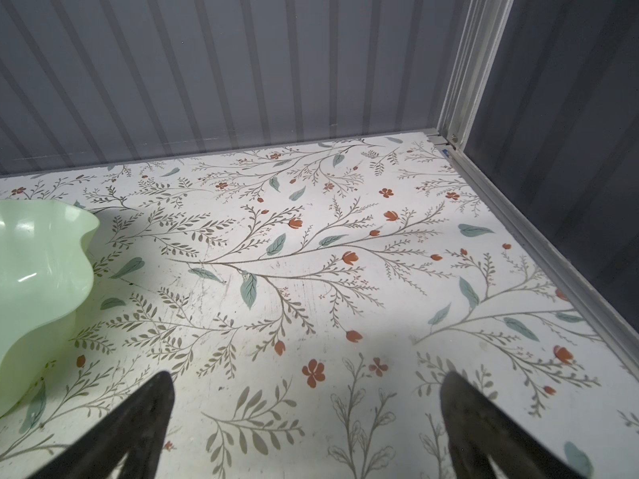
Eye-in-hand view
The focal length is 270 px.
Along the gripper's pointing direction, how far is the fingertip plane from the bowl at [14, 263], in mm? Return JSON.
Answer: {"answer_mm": 151}
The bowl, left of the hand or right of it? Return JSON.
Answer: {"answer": "left"}
